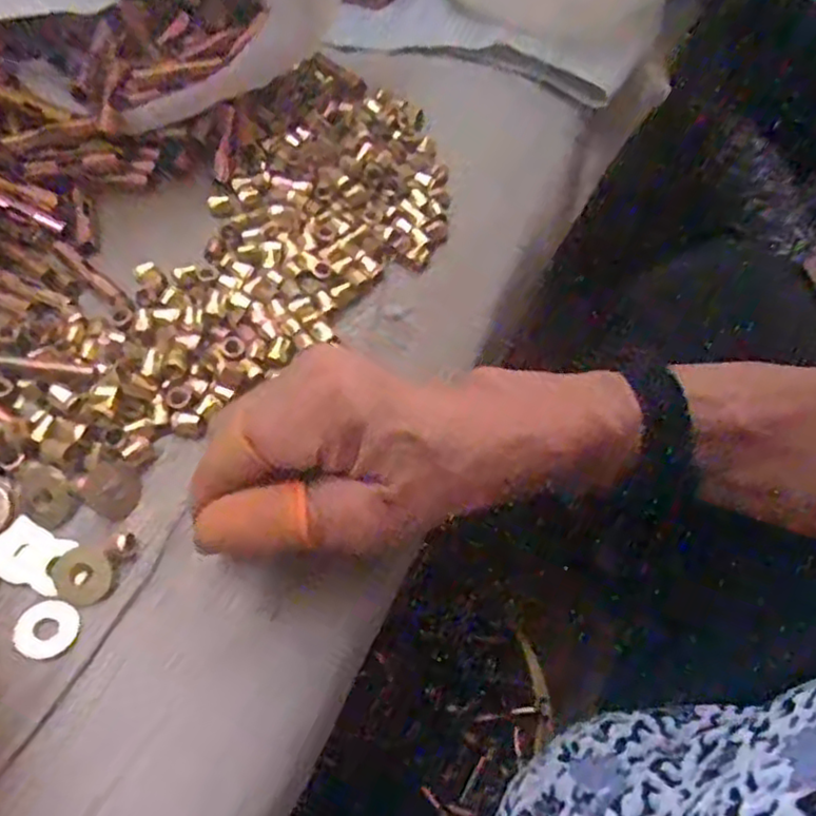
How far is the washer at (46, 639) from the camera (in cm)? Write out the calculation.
Endpoints: (12, 630), (79, 630)
Physical size ≈ 2.4 cm
Apparent size = 79 - 12 = 67 px
Focal length ≈ 710 px
Distance from the camera = focal length · physical size / apparent size = 710 · 2.4 / 67 = 25.4 cm
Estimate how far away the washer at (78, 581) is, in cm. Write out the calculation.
Endpoints: (50, 576), (115, 576)
Physical size ≈ 2.4 cm
Apparent size = 115 - 50 = 65 px
Distance from the camera = focal length · physical size / apparent size = 710 · 2.4 / 65 = 26.2 cm
